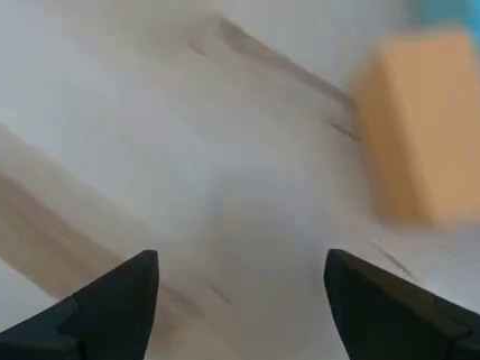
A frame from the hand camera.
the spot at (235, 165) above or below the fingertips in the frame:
Above.
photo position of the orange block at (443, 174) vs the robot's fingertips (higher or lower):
Higher.
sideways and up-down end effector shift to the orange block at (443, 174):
Right: 60 mm; up: 26 mm.
